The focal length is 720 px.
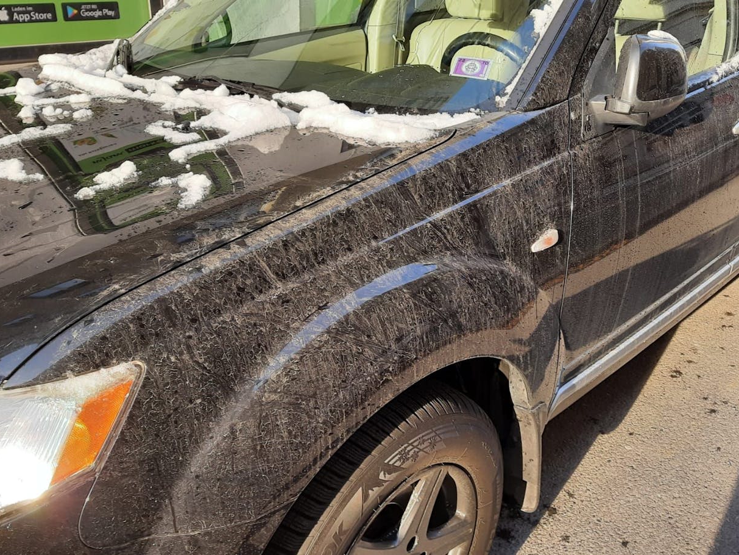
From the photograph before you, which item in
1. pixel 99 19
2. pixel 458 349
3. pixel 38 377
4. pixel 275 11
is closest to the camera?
pixel 38 377

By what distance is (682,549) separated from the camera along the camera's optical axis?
88.2 inches

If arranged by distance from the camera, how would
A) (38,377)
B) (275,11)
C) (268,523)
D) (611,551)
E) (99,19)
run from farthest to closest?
(99,19) → (275,11) → (611,551) → (268,523) → (38,377)

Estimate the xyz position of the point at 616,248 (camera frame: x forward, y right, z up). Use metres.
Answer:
(2.02, 0.69, 0.08)

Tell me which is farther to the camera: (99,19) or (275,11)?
(99,19)

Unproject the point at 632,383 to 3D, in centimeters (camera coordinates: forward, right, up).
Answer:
(309, 112, -45)

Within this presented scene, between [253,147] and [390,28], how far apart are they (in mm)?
1332

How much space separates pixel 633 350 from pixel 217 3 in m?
2.00

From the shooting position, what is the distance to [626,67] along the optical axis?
183 cm

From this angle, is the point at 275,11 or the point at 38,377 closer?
the point at 38,377

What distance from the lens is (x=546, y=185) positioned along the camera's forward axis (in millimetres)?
1787

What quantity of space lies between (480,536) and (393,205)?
0.96 m

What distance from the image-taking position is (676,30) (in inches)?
95.1

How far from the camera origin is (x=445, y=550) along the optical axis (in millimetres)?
1821

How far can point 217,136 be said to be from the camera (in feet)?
6.00

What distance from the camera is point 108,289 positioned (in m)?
1.20

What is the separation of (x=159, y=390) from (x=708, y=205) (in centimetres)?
196

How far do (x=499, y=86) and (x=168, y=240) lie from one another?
103cm

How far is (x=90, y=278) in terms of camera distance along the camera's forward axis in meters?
1.23

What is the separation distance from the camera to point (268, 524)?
130 cm

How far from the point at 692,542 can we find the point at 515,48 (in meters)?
1.61

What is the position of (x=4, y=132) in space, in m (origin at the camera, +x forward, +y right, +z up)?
(1.93, -0.98, 0.39)

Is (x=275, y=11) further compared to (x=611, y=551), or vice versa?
(x=275, y=11)
